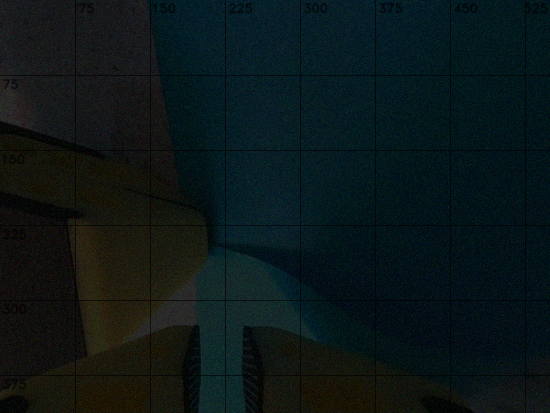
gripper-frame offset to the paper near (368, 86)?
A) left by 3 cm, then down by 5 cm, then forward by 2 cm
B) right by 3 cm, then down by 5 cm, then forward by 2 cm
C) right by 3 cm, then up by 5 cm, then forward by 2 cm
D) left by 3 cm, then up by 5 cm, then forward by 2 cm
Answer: C) right by 3 cm, then up by 5 cm, then forward by 2 cm
